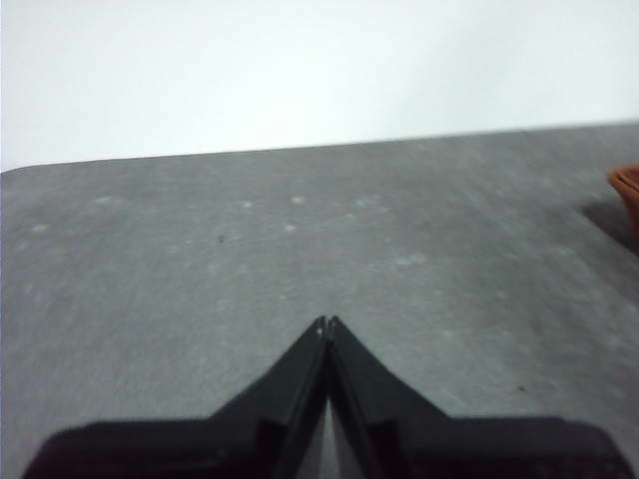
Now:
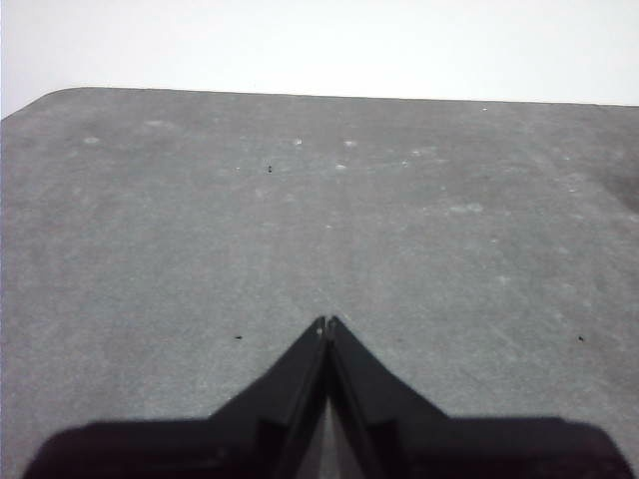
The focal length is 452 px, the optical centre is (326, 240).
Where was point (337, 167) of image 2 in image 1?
[287, 228]
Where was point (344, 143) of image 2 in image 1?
[292, 200]
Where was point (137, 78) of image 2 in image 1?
[80, 151]
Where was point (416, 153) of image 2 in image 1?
[361, 203]
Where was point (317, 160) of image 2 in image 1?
[266, 223]
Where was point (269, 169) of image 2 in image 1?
[220, 239]
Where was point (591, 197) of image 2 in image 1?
[523, 233]
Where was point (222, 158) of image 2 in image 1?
[173, 232]
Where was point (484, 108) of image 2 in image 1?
[422, 146]
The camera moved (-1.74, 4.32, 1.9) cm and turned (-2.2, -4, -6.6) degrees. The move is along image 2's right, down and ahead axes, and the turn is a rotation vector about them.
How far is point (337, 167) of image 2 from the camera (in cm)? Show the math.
In image 1: (287, 228)
Lens distortion: small
Corrected for the turn = (287, 228) rotated by (2.2, 4, 6.6) degrees = (321, 208)
Parallax in y = 208 - 167 = 41 px
Pixels from centre = 208 - 240 = -32 px
Depth = (focal length * move down - pixels from centre * move ahead) / parallax = (452 * 4.32 - (-32) * 1.9) / 41 = (1952.64 - (-60.8)) / 41 = 2013.44 / 41 = 49.1 cm
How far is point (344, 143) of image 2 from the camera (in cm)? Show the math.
In image 1: (292, 200)
Lens distortion: small
Corrected for the turn = (292, 200) rotated by (2.2, 4, 6.6) degrees = (329, 181)
Parallax in y = 181 - 143 = 38 px
Pixels from centre = 181 - 240 = -59 px
Depth = (focal length * move down - pixels from centre * move ahead) / parallax = (452 * 4.32 - (-59) * 1.9) / 38 = (1952.64 - (-112.1)) / 38 = 2064.74 / 38 = 54.3 cm
